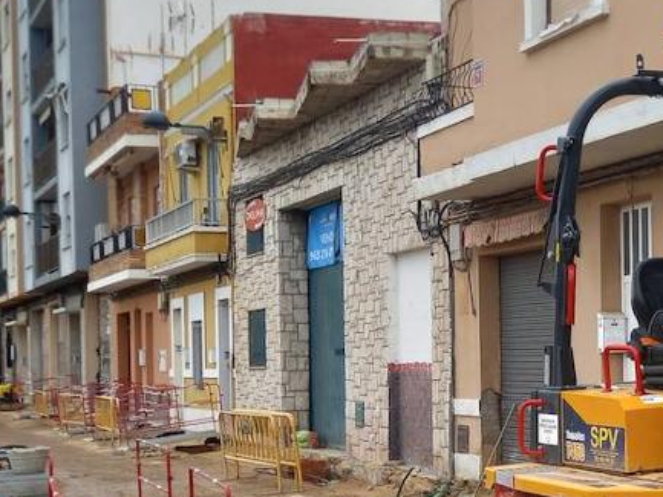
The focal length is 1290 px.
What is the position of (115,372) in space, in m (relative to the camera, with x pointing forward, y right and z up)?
(41.88, -6.57, -3.86)

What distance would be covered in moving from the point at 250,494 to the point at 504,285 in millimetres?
4449

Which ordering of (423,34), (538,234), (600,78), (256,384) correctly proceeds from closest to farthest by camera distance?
(600,78), (538,234), (423,34), (256,384)

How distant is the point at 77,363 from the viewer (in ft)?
159

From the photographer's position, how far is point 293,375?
23.9m

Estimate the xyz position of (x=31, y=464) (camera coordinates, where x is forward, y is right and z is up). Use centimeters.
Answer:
(962, -208, -153)

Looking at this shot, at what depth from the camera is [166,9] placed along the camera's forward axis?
40438 millimetres

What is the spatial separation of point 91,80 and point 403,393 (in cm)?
2625

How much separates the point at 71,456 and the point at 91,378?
67.0 ft

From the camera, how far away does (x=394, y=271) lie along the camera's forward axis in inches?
766

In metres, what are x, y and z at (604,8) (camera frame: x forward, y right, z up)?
(11.94, 2.56, 2.27)

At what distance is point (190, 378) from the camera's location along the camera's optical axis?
31922 mm

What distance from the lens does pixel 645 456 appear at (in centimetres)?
563

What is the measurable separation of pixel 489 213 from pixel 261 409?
1043 cm

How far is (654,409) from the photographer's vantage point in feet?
18.5

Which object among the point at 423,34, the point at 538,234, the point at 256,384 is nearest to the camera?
the point at 538,234

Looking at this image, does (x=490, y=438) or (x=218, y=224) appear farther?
(x=218, y=224)

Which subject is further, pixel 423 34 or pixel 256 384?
pixel 256 384

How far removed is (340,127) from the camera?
69.5 ft

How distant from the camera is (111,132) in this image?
1476 inches

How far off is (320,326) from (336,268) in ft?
5.08

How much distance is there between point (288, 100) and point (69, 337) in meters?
26.4

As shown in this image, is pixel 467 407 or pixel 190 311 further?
pixel 190 311
